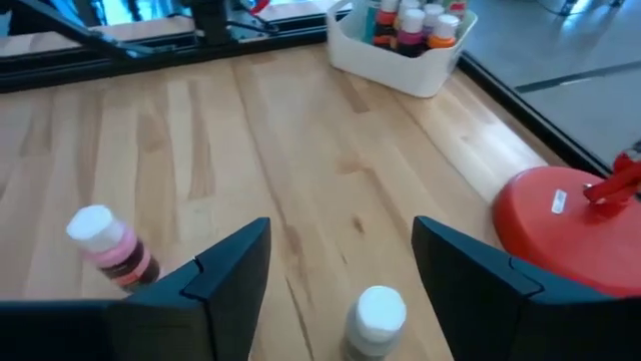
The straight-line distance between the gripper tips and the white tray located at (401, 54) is 410 millimeters.
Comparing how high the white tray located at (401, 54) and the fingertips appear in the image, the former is higher.
